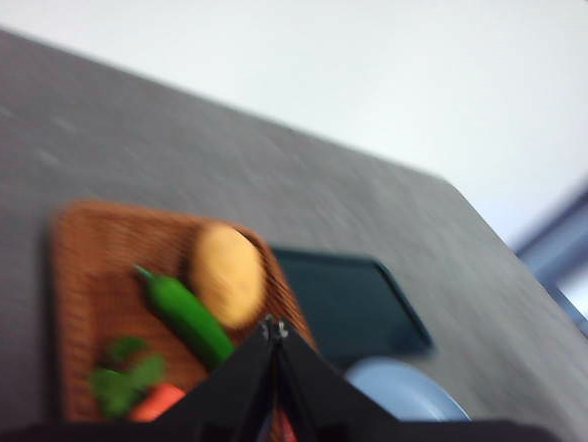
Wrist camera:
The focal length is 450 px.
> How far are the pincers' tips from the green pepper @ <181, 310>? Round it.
24cm
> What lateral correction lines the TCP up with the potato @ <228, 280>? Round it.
4cm left
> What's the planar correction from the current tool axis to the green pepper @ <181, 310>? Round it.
7cm left; 11cm down
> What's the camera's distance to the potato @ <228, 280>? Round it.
37cm
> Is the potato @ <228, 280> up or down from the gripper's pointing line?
down
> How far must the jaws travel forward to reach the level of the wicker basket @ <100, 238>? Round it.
24cm
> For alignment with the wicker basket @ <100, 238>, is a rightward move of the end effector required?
no
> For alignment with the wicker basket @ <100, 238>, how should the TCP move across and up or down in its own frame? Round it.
14cm left; 6cm down
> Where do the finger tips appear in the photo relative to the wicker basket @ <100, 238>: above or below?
below
